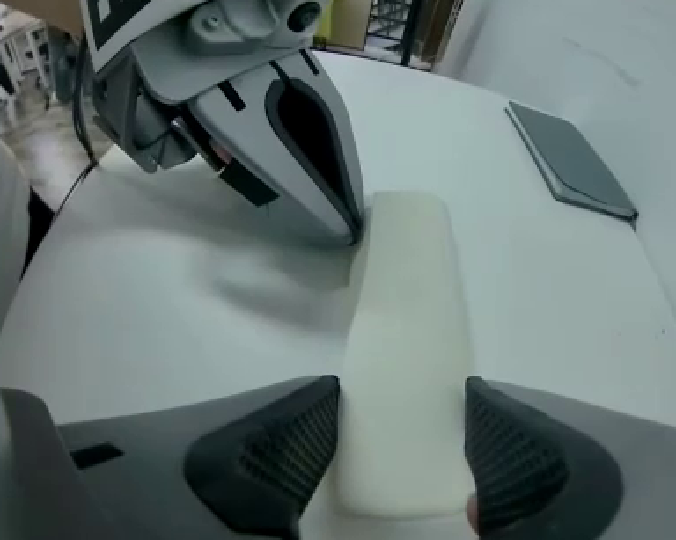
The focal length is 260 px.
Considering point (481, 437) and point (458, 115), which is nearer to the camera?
point (481, 437)

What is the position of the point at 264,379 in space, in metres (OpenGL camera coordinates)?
(-0.040, -0.058, -0.141)

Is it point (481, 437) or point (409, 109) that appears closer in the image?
point (481, 437)

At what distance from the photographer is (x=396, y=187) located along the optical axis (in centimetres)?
22.0

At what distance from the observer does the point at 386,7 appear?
1796 mm

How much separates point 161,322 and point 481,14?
4.807ft

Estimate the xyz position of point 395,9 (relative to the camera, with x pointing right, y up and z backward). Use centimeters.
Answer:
(40.4, 243.4, -180.0)

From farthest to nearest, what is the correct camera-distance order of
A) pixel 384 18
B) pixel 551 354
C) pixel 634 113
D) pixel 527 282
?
pixel 384 18 > pixel 634 113 > pixel 527 282 > pixel 551 354

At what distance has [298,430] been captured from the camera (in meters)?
0.082

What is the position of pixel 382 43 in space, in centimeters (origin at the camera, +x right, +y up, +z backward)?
(32.7, 216.1, -201.3)

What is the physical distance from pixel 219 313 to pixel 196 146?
0.302 ft

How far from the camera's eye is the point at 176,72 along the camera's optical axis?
8.3 cm

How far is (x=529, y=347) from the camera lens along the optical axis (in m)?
0.153

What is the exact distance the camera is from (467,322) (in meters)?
0.161

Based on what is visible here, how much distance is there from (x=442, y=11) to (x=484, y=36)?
1.738m

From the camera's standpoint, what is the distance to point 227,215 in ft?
0.635

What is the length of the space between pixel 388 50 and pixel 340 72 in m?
2.414

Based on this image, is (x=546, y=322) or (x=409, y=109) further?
(x=409, y=109)

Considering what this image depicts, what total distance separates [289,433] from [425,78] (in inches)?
19.24

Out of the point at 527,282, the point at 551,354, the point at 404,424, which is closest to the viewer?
the point at 404,424

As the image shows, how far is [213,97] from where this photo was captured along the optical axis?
9.7 cm

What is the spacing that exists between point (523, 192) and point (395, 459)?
0.896 feet

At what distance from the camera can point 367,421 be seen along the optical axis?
112mm
